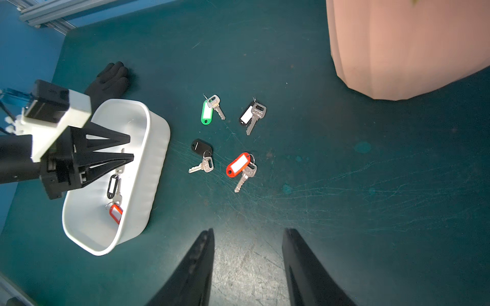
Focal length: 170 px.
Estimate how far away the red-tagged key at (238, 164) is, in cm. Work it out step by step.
Physical size ~ 5.1 cm
Endpoints: (227, 175), (250, 155)
Size in the image = sqrt((250 - 227)**2 + (175 - 155)**2) = 30 px
Depth = focal length * physical size / size in the image = 170 * 5.1 / 30 = 28.9 cm
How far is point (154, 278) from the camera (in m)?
0.305
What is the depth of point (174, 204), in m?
0.320
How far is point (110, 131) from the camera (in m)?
0.285
